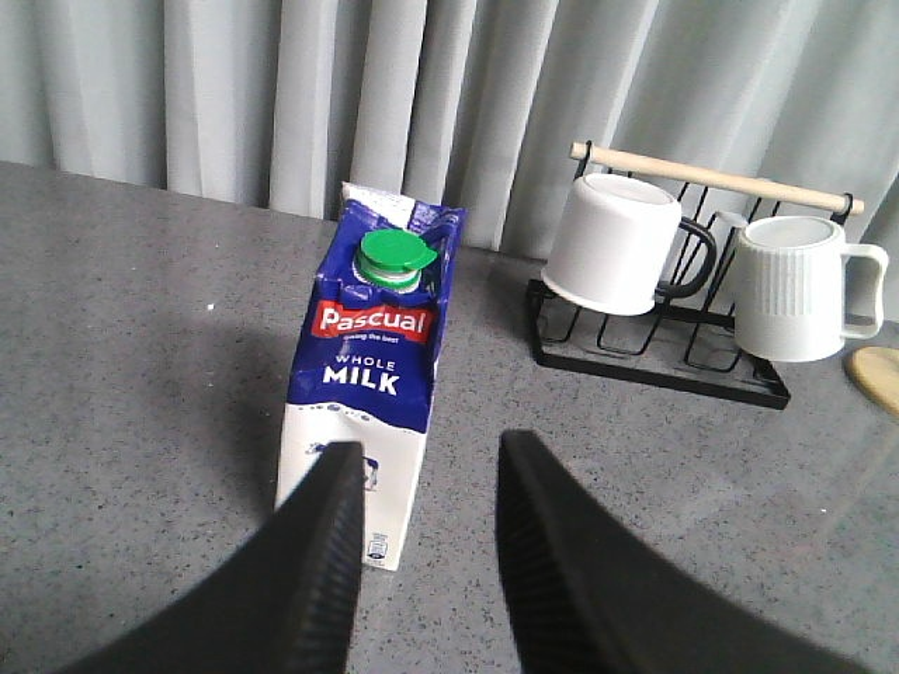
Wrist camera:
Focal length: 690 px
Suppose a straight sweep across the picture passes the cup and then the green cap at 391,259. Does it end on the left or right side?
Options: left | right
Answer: left
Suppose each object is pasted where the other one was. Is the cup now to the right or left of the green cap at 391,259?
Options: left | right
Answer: left
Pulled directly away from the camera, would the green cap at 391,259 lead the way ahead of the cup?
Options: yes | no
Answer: no
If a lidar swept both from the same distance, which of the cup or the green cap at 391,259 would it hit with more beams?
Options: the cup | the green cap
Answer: the cup
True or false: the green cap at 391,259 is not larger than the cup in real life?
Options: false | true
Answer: true
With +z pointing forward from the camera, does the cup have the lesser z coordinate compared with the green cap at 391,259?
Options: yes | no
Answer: no
